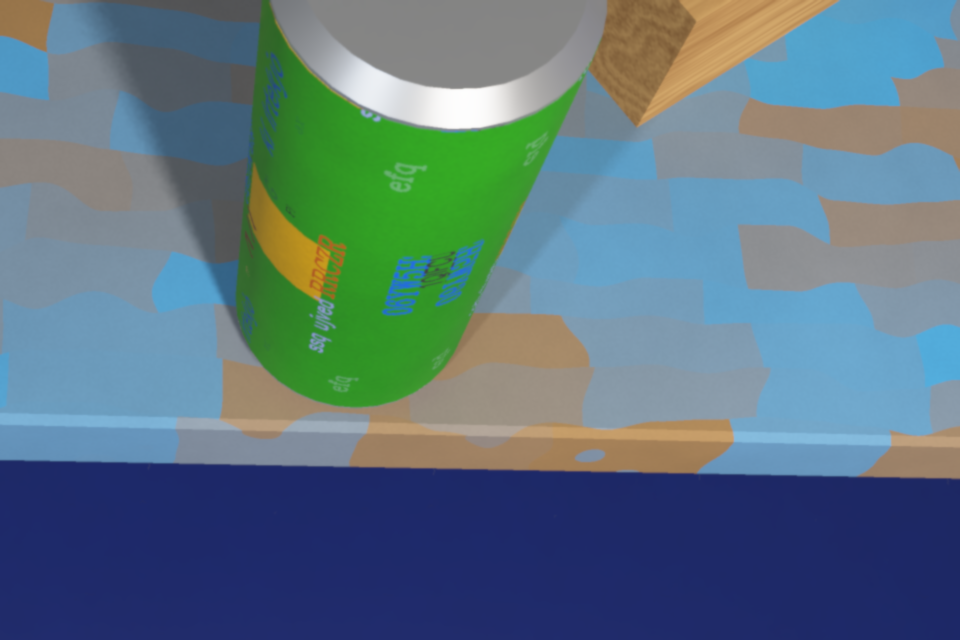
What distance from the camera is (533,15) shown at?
0.726 feet

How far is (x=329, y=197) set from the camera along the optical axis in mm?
243

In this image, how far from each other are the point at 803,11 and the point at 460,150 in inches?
7.76

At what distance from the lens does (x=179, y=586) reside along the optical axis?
3.649 feet

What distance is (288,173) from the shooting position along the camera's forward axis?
0.247 meters

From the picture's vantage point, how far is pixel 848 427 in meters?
0.356

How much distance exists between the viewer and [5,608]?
3.552 feet

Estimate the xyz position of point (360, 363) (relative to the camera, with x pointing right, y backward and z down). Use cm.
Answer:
(-2.5, -30.4, 0.9)

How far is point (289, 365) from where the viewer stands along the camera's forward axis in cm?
31.6

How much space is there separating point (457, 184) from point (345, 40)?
0.032m

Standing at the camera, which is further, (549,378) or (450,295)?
(549,378)

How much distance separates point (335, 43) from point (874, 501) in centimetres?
111.0

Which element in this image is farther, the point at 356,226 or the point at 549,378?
the point at 549,378

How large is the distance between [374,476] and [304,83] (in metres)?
0.969

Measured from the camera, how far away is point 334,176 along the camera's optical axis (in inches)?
9.31

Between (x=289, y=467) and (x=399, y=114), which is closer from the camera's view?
(x=399, y=114)

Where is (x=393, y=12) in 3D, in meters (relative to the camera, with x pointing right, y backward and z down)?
(-0.013, -0.217, -0.045)
